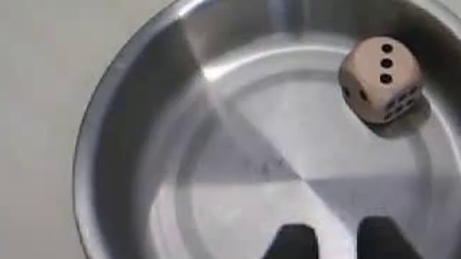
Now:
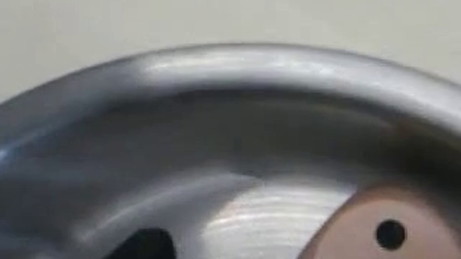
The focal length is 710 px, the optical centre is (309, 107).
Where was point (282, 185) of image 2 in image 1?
[337, 43]
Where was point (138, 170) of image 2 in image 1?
[281, 17]
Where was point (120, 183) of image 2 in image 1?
[272, 22]
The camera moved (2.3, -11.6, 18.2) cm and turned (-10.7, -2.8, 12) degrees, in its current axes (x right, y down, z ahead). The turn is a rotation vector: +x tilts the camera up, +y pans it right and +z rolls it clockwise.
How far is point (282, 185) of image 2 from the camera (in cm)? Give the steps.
In image 1: (337, 43)
Lens distortion: small
Without the rotation = (337, 43) rotated by (10.7, 2.8, -12) degrees = (345, -102)
Shift in y = -102 − 185 = -287 px
Pixels from centre = -102 − 107 = -209 px
Depth = (focal length × move down − pixels from centre × move ahead) ÷ shift = (710 × (-11.6) − (-209) × 18.2) ÷ (-287) = (-8236 − (-3803.8)) ÷ (-287) = -4432.2 ÷ (-287) = 15.4 cm
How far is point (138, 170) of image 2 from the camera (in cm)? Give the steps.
In image 1: (281, 17)
Lens distortion: small
Without the rotation = (281, 17) rotated by (10.7, 2.8, -12) degrees = (282, -117)
Shift in y = -117 − 170 = -287 px
Pixels from centre = -117 − 107 = -224 px
Depth = (focal length × move down − pixels from centre × move ahead) ÷ shift = (710 × (-11.6) − (-224) × 18.2) ÷ (-287) = (-8236 − (-4076.8)) ÷ (-287) = -4159.2 ÷ (-287) = 14.5 cm
